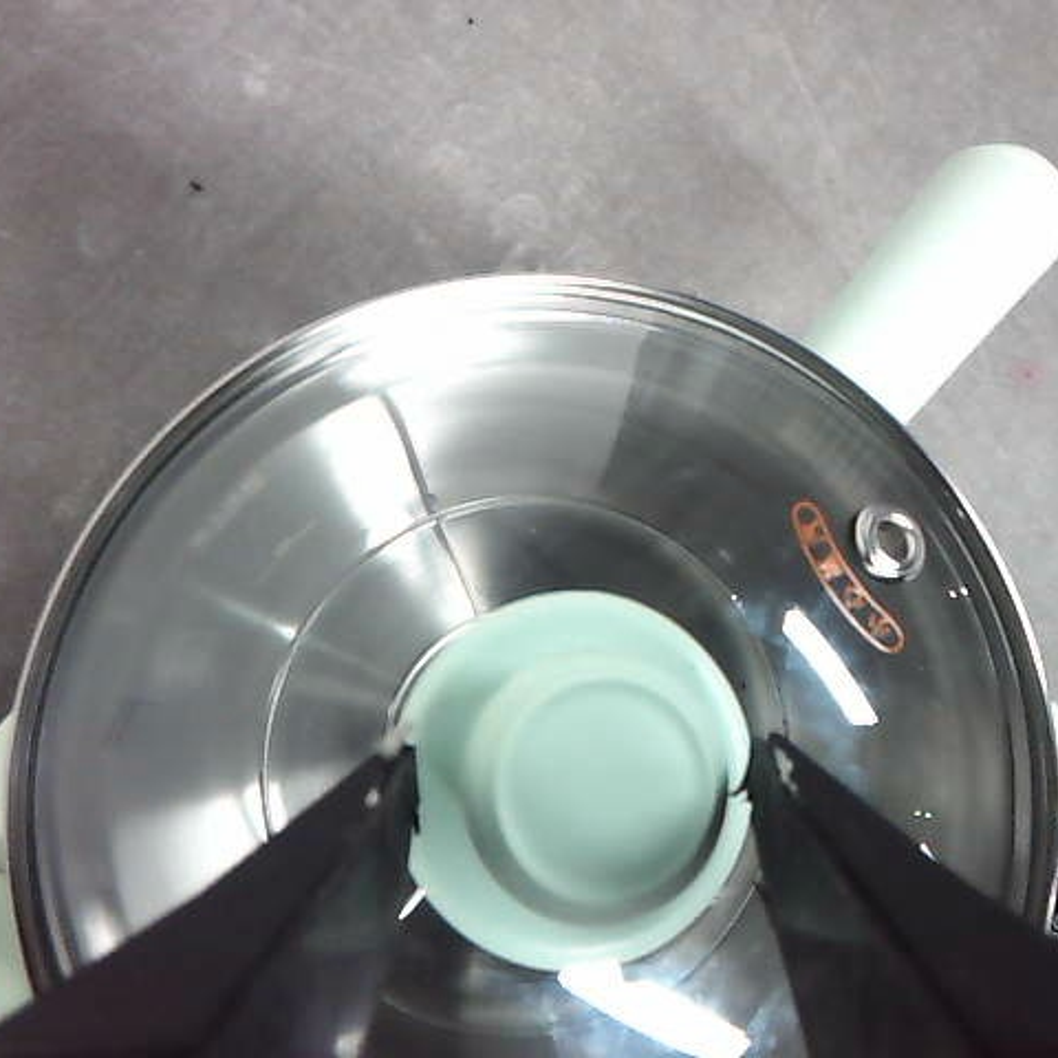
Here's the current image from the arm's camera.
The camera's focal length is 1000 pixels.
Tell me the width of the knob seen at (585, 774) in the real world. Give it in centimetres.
Best guess: 4 cm.
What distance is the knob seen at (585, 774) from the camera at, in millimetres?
105 mm.
